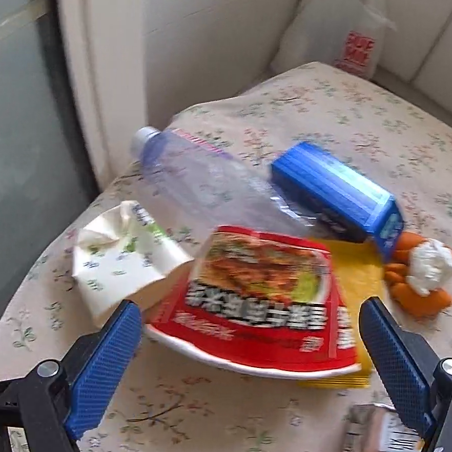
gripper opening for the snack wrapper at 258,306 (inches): 4.6
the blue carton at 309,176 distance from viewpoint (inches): 11.1
